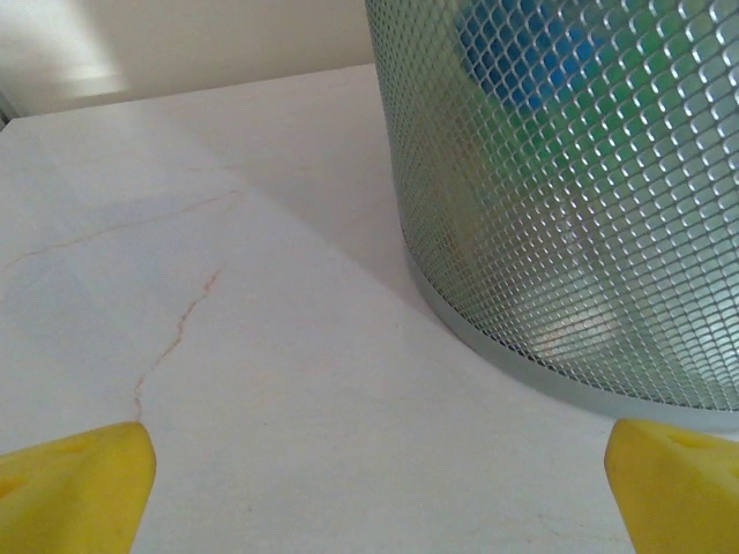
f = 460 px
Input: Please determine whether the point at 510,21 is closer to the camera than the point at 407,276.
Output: Yes
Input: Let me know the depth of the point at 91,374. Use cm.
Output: 19.6
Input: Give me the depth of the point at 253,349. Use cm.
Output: 19.7
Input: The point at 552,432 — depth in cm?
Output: 15.9
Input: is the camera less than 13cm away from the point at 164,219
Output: No
